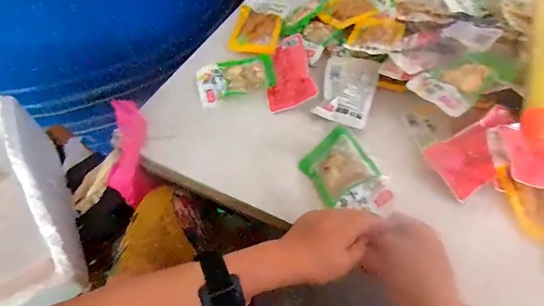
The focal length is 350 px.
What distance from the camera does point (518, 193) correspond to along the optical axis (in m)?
0.416

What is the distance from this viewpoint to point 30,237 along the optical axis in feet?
2.297

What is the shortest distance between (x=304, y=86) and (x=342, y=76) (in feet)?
0.208

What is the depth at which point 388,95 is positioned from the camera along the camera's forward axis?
1.714 feet

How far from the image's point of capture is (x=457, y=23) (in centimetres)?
56.3

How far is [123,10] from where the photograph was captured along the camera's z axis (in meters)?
0.790

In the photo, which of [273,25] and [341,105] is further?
[273,25]

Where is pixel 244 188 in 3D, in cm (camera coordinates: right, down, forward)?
(-3.6, 4.7, 45.3)

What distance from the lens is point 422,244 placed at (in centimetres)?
33.6

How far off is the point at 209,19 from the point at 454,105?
81.6cm

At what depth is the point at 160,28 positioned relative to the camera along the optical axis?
949 mm

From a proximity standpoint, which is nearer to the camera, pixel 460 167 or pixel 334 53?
pixel 460 167

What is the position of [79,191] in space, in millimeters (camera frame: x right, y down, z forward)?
(-314, 62, 570)

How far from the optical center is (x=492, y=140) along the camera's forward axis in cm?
43.9

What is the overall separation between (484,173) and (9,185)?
2.605ft

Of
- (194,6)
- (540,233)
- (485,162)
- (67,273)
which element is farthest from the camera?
(194,6)

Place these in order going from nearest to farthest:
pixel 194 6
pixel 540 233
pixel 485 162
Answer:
pixel 540 233 → pixel 485 162 → pixel 194 6

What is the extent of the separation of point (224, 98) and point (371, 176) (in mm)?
256

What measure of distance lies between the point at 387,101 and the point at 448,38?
13.5 centimetres

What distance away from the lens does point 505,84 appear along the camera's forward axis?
458 millimetres

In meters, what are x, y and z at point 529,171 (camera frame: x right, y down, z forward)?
(0.308, 0.022, 0.418)

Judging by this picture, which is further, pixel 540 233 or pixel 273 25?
pixel 273 25

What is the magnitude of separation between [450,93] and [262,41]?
0.312 metres
